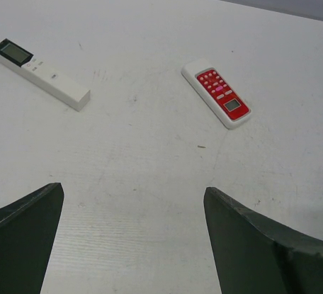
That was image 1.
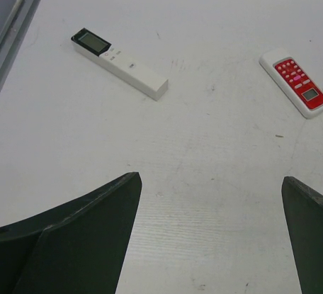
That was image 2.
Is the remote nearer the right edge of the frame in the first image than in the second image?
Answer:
no
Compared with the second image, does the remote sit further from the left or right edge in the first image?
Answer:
right
